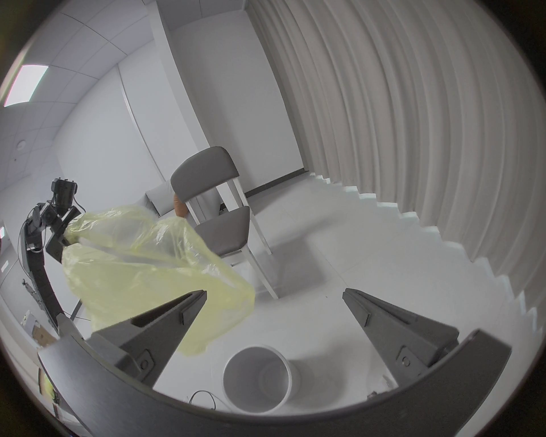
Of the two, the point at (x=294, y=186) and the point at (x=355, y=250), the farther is the point at (x=294, y=186).
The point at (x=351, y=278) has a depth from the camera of 0.70 meters.
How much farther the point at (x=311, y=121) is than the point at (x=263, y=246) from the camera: 0.26 meters.
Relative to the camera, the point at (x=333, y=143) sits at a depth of 1.33 meters.
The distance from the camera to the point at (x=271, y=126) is 1.90 meters.
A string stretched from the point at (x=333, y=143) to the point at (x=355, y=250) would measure 1.08 meters.
